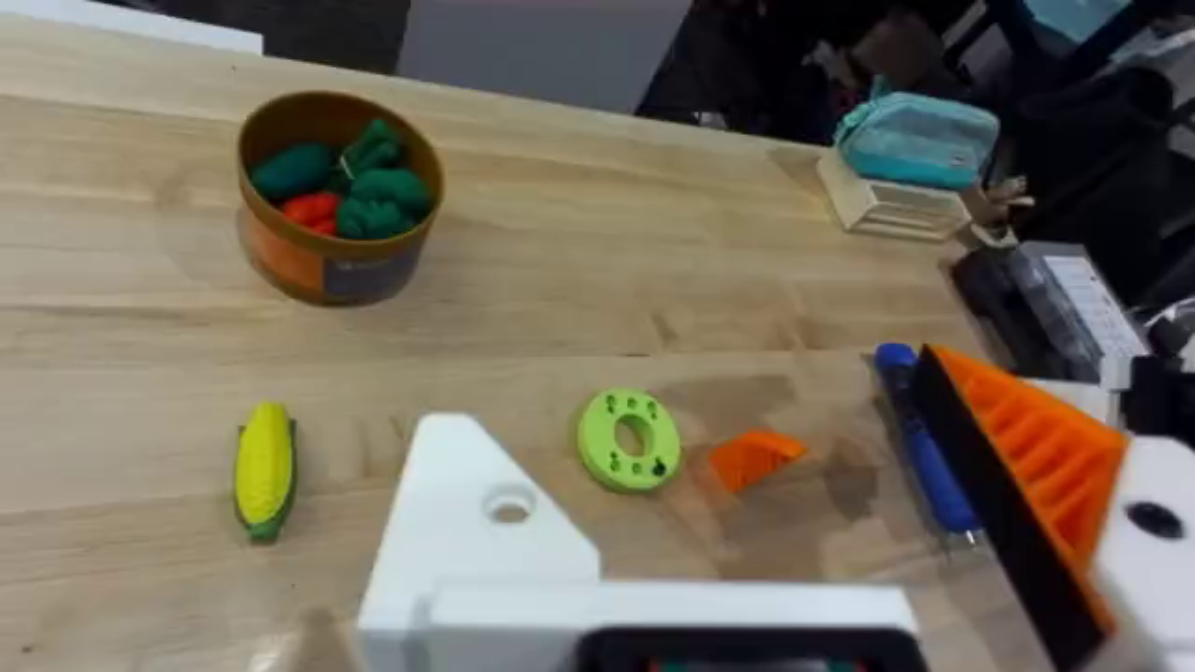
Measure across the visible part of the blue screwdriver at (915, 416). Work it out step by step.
True size ≈ 20.2 cm
Edge pixels: (888, 344), (960, 532)
Size in the image = √((960 - 888)² + (532 - 344)²) = 201 px
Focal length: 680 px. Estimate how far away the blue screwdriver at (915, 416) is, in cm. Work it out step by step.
Distance from the camera = focal length · true size / size in the image = 680 · 20.2 / 201 = 68.3 cm
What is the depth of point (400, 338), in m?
0.541
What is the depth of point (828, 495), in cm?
64.2
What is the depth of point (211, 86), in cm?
58.8
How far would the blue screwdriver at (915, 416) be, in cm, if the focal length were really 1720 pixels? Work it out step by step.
Distance from the camera = focal length · true size / size in the image = 1720 · 20.2 / 201 = 172.9 cm
